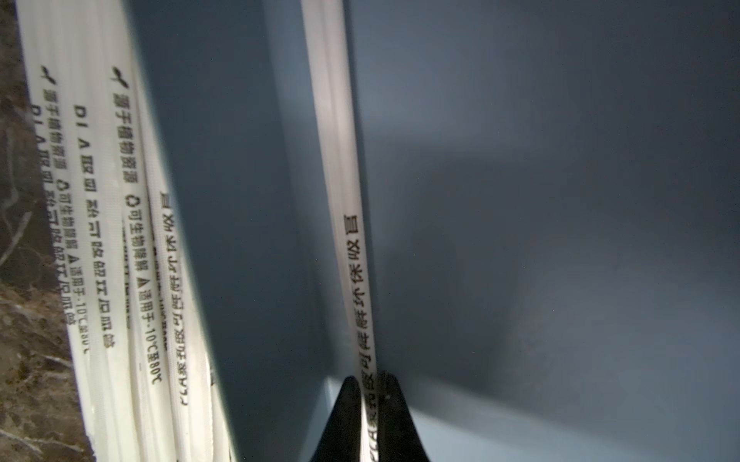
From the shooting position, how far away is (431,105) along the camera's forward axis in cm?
6.7

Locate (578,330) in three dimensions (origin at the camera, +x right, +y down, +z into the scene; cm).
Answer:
(6.3, 2.6, 7.6)

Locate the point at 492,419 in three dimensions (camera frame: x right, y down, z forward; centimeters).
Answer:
(4.5, 6.1, 9.2)

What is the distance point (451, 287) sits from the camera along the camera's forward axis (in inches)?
3.20

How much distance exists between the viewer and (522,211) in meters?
0.069

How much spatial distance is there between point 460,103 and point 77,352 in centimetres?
17.6

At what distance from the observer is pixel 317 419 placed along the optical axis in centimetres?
10.2

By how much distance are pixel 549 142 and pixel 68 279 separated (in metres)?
0.172

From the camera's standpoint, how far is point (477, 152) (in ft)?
0.221

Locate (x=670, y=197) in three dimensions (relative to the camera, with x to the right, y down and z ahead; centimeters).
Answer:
(7.1, -0.9, 6.0)

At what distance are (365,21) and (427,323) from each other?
0.272 feet

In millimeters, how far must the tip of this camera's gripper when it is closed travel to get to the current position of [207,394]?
69

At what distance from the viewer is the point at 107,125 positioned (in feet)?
0.296

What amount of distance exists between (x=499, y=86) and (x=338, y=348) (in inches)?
3.75

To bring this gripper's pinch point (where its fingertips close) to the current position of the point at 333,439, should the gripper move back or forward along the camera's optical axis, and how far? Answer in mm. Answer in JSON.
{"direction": "back", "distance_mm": 31}

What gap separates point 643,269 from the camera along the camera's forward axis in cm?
6.8

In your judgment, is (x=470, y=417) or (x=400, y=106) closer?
(x=400, y=106)

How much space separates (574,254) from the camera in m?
0.070

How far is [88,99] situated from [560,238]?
0.154m

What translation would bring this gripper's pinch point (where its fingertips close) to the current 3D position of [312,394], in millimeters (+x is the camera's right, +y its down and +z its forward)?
(-21, 7, 6)

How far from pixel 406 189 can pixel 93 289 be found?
5.05 inches

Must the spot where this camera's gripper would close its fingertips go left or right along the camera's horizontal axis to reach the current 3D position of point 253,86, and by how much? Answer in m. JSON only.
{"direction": "left", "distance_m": 0.030}

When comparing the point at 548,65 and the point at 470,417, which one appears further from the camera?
the point at 470,417

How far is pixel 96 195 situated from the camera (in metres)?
0.095

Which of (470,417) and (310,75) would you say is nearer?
(310,75)
